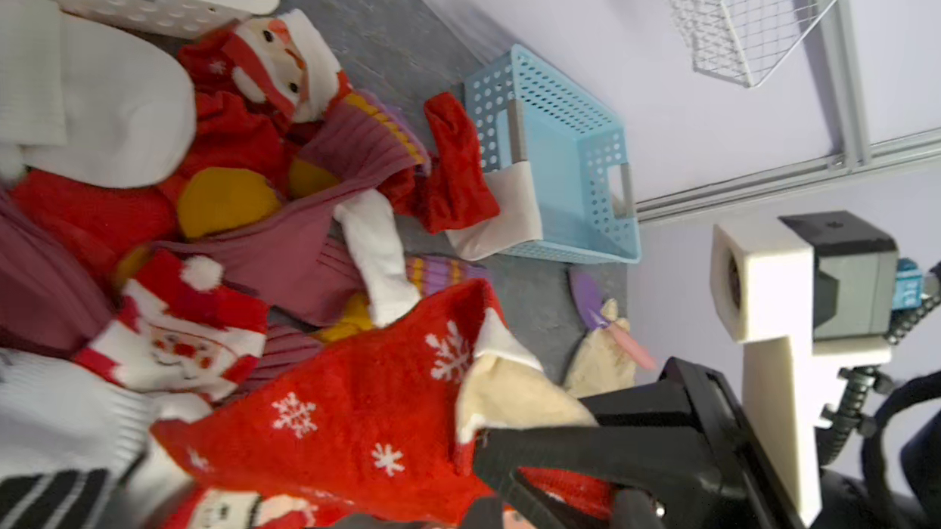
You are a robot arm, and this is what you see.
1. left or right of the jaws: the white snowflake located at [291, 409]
left
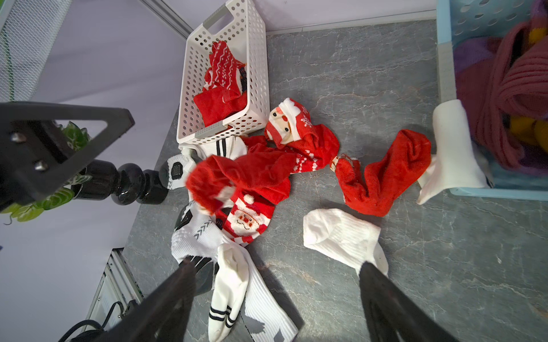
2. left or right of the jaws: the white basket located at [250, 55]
left
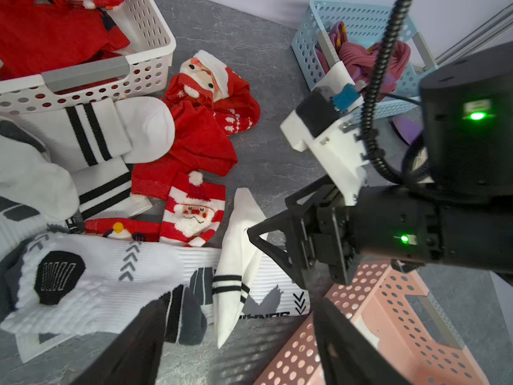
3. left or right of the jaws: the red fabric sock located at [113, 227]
left
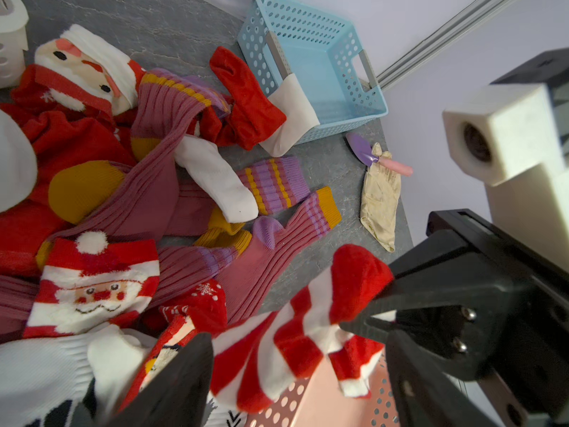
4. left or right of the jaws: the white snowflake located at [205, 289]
left
